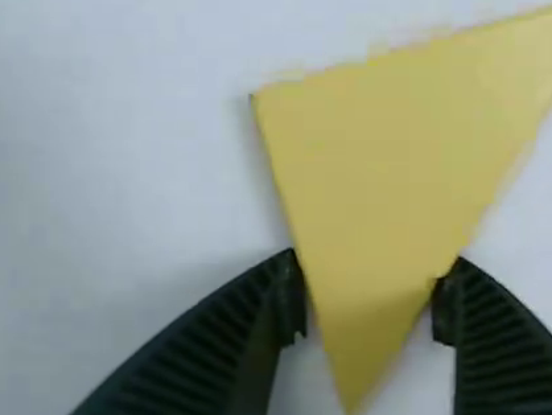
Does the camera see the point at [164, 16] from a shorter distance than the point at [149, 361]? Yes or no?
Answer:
no
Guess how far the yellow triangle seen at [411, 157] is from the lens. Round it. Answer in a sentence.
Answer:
In camera coordinates, the yellow triangle seen at [411, 157] has a depth of 0.13 m.
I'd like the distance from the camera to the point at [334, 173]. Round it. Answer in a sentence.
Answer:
The photo places the point at [334, 173] at a depth of 0.13 m.
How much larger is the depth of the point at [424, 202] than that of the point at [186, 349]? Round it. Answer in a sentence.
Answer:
With the point at [186, 349] set to zero depth, the point at [424, 202] sits at 0.03 m.
